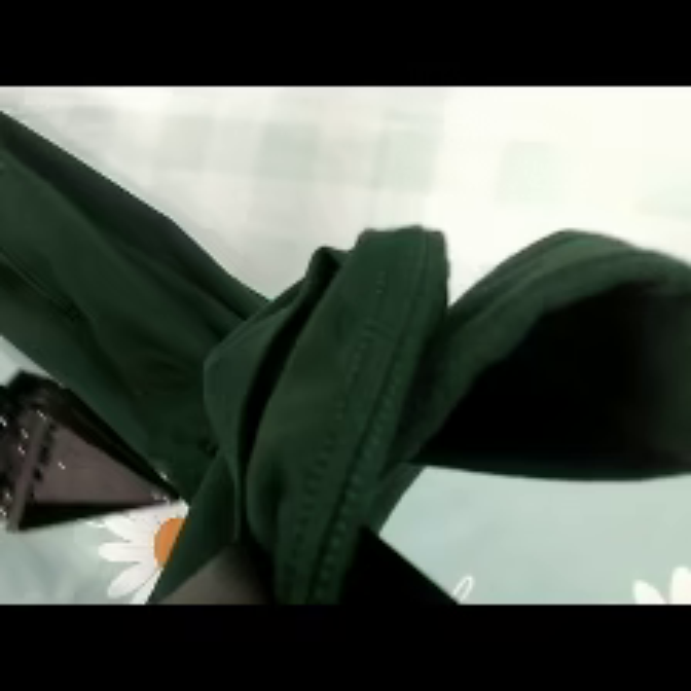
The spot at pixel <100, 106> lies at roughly 49.6 cm from the camera.
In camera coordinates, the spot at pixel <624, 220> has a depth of 41.0 cm.
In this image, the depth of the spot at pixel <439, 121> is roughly 43.7 cm.
